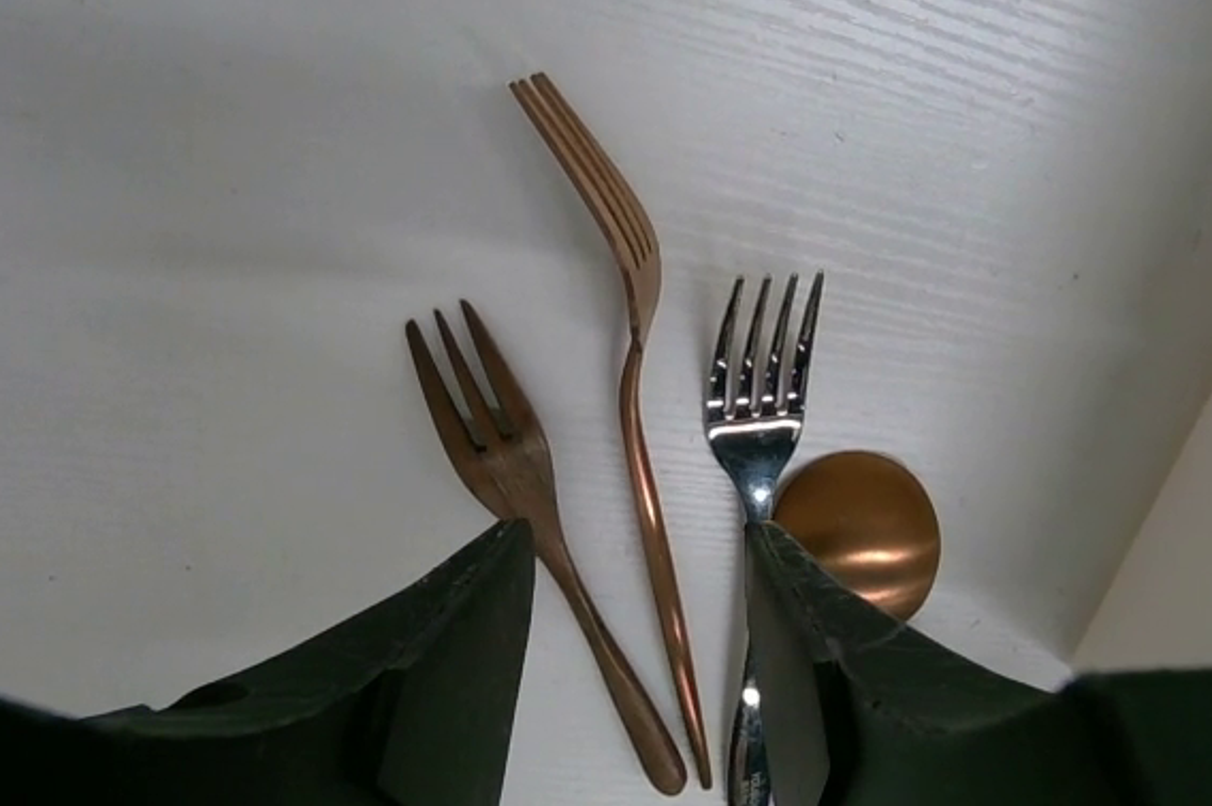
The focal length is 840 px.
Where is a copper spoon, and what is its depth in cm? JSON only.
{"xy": [856, 508], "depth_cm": 23.2}
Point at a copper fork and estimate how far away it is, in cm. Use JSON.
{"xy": [613, 205], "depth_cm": 19.0}
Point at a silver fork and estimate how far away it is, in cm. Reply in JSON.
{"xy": [752, 425], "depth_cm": 22.0}
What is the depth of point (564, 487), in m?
0.222
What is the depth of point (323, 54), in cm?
17.3
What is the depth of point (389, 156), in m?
0.183
